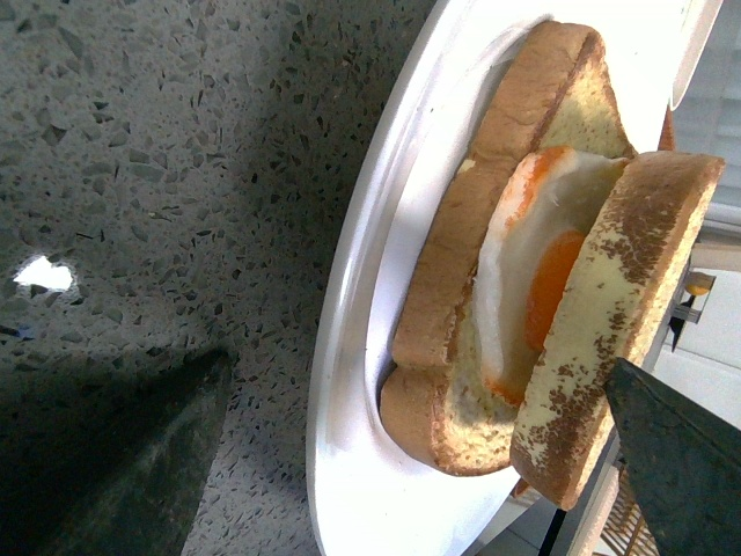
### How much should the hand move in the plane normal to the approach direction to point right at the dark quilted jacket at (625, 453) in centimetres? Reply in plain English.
I don't see any dark quilted jacket in this image.

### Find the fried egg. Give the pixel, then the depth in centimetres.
(544, 266), 12.3 cm

